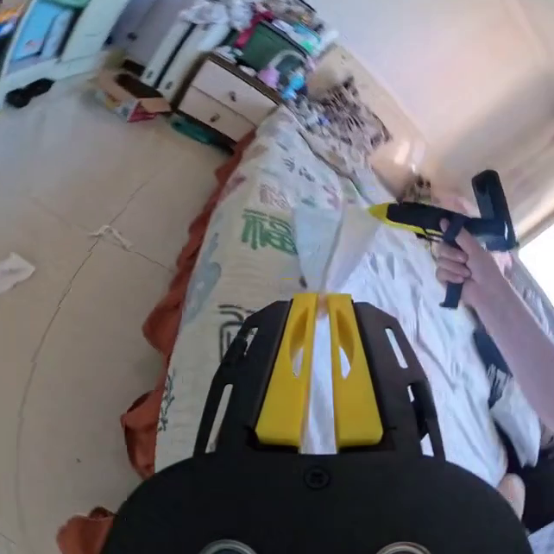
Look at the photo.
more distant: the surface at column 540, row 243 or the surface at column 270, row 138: the surface at column 540, row 243
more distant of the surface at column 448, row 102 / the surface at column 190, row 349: the surface at column 448, row 102
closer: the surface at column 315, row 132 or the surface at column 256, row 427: the surface at column 256, row 427
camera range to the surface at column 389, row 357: 7.6 centimetres
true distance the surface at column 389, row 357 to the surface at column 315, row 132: 135.7 centimetres
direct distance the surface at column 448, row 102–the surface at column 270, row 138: 187.3 centimetres
